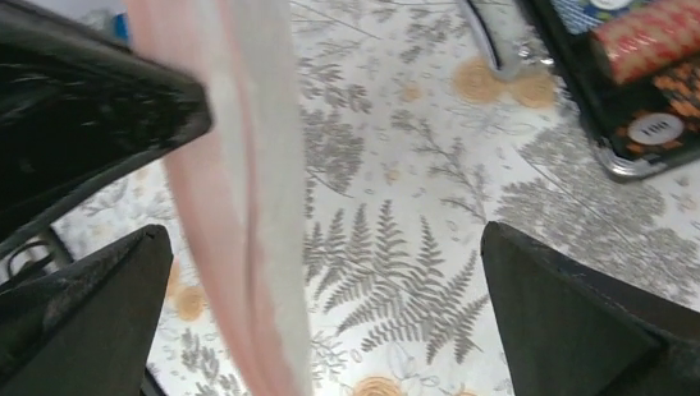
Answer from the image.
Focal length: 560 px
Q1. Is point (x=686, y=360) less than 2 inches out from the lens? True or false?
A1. False

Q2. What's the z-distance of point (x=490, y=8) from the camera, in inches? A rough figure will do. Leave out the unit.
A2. 16

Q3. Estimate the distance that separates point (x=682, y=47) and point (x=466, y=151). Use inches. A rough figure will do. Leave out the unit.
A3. 6

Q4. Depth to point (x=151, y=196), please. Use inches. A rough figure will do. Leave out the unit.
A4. 19

